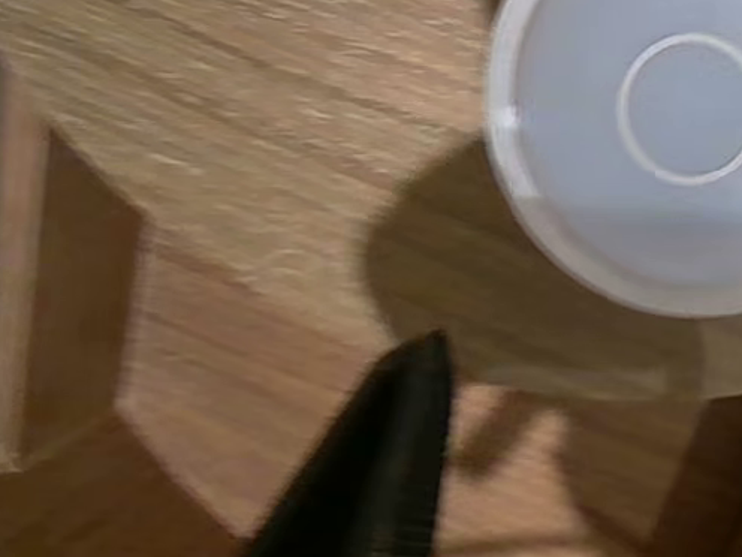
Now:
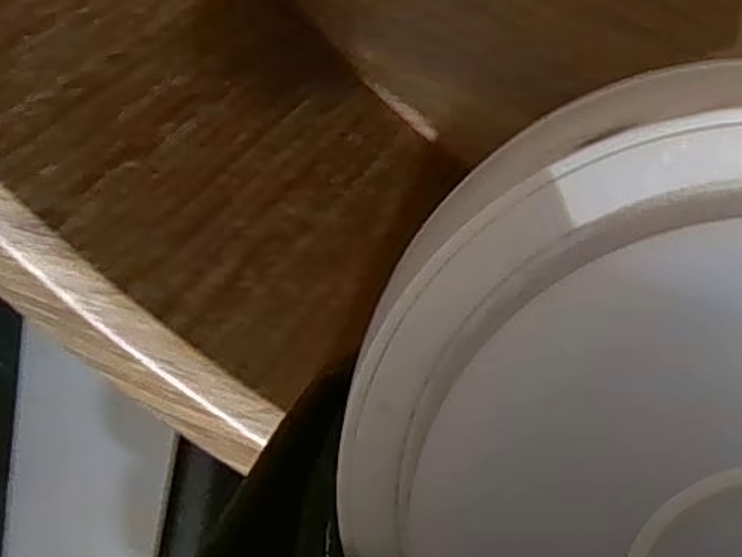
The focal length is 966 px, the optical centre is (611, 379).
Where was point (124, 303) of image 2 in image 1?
out of view
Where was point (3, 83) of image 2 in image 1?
out of view
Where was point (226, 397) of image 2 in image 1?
out of view
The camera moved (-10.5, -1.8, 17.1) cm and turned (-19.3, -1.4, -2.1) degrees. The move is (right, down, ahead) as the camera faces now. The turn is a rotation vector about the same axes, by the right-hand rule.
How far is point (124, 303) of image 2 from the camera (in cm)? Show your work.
Same point in image 1: out of view, so can't triangulate
Depth by eye ~ 17.2 cm
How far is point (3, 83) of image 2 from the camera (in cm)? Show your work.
Same point in image 1: out of view, so can't triangulate
Depth by eye ~ 16.7 cm
